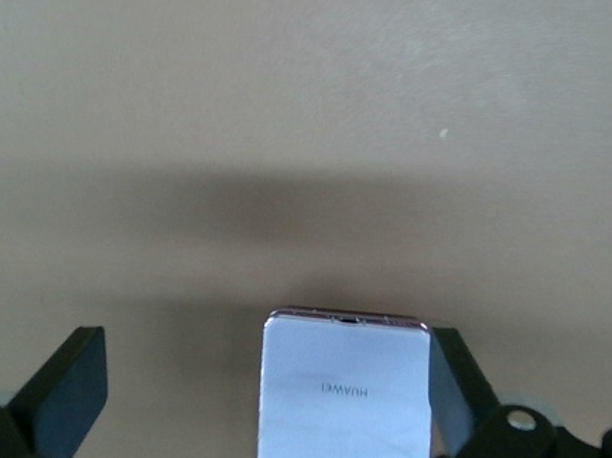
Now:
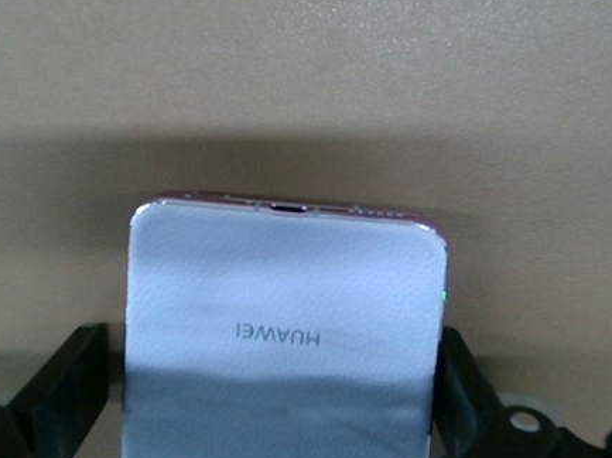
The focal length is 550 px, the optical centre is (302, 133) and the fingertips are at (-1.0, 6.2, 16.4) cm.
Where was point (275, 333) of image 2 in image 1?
[343, 389]
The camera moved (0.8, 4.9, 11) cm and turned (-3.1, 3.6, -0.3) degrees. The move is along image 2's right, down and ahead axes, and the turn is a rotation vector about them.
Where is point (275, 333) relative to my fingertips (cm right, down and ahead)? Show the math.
In image 1: (343, 389)
Lens distortion: small
With the camera's turn undone = (343, 389) rotated by (3.1, -3.6, 0.3) degrees = (307, 353)
Disparity in x = 307 − 275 = 32 px
Pixels from centre = 307 − 302 = 5 px
Depth = (focal length × move right − pixels from centre × move ahead) ÷ disparity = (550 × 0.8 − 5 × 11) ÷ 32 = (440 − 55) ÷ 32 = 385 ÷ 32 = 12.0 cm
Right of the camera = (x − centre x) × depth ÷ focal length = (275 − 302) × 12.0 ÷ 550 = -0.6 cm
Down from the camera = (y − centre y) × depth ÷ focal length = (333 − 133) × 12.0 ÷ 550 = 4.4 cm
From the fingertips = (right, down, depth) − fingertips = (-0.6, 4.4, 12.0) − (-1.0, 6.2, 16.4) = (0.4, -1.8, -4.4) cm
Between the fingers? no
